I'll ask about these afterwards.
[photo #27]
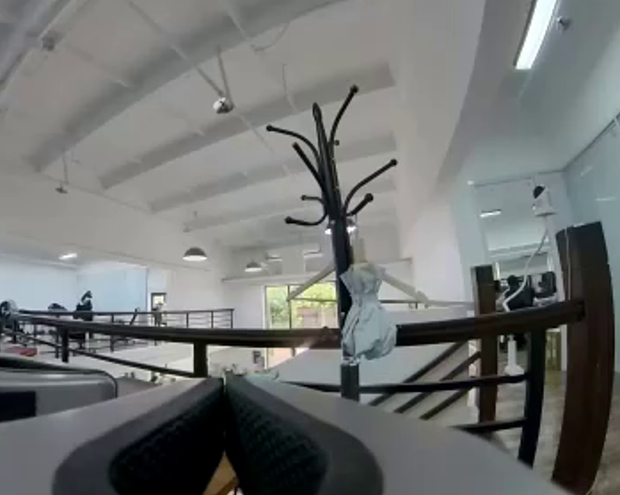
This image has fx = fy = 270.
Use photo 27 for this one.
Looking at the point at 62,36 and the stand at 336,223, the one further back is the point at 62,36.
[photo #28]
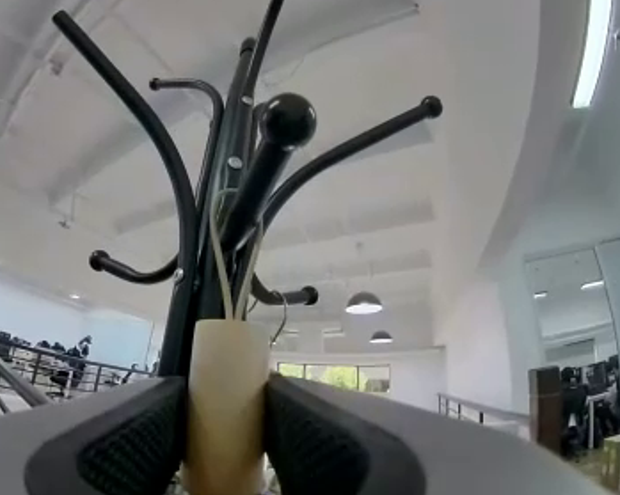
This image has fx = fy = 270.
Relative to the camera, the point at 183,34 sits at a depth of 1.7 meters.
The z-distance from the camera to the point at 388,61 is 2.2 meters.
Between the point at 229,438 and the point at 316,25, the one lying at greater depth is the point at 316,25.
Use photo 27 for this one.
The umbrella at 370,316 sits 0.6 meters from the camera.
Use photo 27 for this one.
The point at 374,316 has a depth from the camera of 0.6 meters.
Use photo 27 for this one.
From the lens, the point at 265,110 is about 3.4 meters away.
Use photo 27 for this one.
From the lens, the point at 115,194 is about 4.4 meters away.
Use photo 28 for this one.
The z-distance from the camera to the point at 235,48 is 1.9 meters.
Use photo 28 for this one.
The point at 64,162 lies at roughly 2.5 meters from the camera.
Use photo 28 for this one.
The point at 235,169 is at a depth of 0.2 meters.
